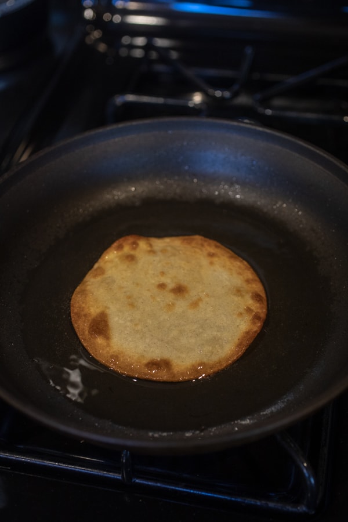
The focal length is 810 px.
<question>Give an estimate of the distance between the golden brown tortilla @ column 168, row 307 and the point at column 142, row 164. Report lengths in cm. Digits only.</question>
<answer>16.5</answer>
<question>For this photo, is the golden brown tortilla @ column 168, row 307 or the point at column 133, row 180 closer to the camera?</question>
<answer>golden brown tortilla @ column 168, row 307</answer>
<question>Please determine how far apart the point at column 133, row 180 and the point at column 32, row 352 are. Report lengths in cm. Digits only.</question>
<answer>20.2</answer>
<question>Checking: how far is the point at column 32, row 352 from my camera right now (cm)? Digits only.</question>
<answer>57.5</answer>
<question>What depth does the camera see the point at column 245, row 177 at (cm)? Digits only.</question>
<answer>70.3</answer>
